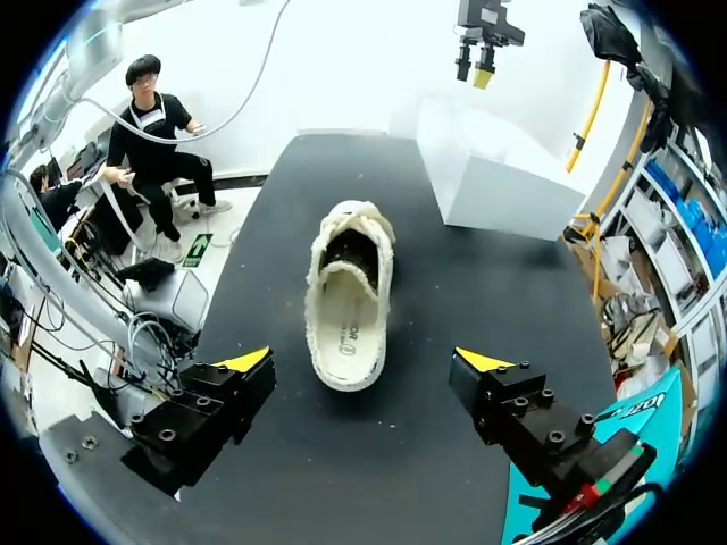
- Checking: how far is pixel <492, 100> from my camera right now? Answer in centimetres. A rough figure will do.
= 108
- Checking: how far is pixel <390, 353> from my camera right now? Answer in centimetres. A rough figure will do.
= 27
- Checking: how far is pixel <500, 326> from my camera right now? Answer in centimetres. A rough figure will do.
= 29
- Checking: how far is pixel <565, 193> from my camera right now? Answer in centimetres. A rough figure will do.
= 31
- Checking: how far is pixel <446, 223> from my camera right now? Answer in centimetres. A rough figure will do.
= 40
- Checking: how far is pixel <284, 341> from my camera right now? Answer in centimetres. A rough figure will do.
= 26
